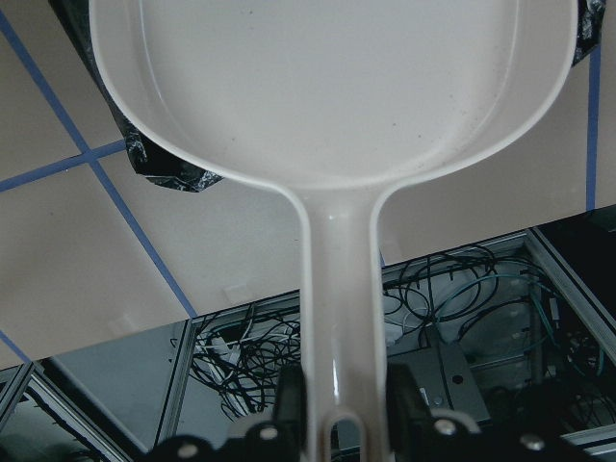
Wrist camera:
Give an estimate of the distance between the dustpan located at <327, 87> and the point at <187, 306>. [meters]
0.412 m
I want to know how far the dustpan located at <327, 87> is from the camera. [meters]
0.229 m
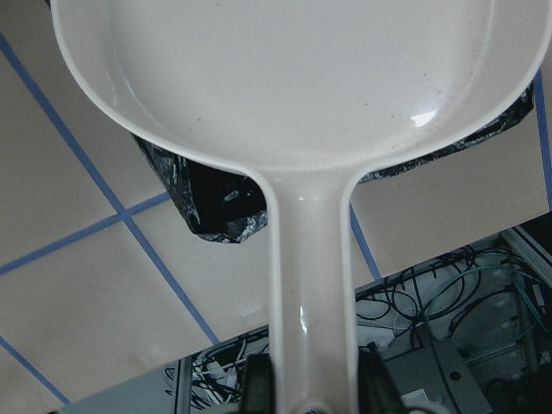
Give an estimate of the distance between the point at <61, 364> and the point at <422, 406>. [meters]
0.610 m
I want to know how far the dustpan located at <296, 65> is from the camera. [meters]
0.238 m
